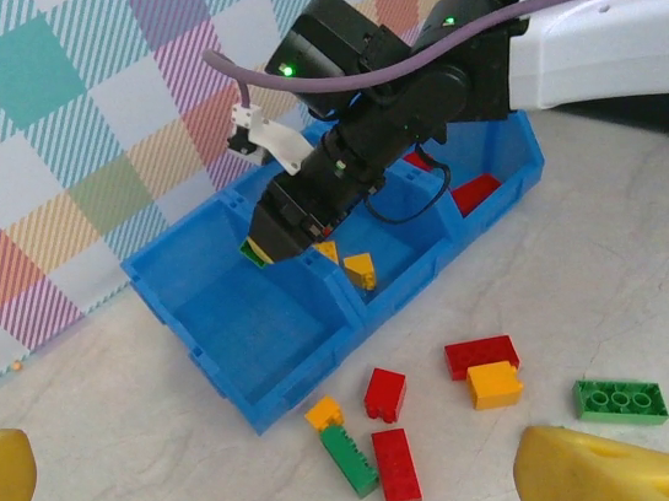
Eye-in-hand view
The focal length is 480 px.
Of the pair the blue tray and the green brick near column 356, row 468, the one farther out is the blue tray.
From the image, the width of the yellow brick near column 492, row 382 is estimated at 4.3 cm.
The estimated distance from the green brick near column 356, row 468 to the blue tray near column 269, row 332 is 19.8 cm.
